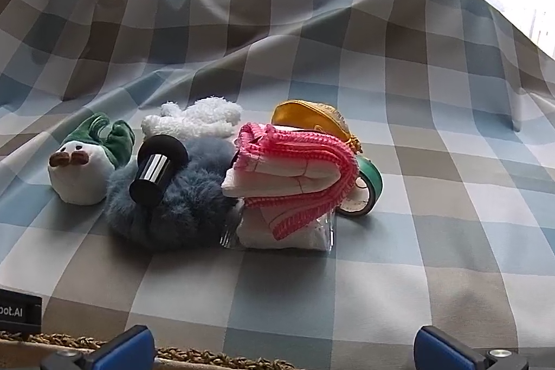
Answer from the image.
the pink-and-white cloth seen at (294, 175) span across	7.1 cm
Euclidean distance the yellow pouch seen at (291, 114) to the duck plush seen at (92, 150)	16.0 cm
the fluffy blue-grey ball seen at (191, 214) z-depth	25.7 cm
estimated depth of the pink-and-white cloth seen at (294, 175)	23.9 cm
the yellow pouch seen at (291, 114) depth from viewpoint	31.4 cm
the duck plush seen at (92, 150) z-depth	28.4 cm
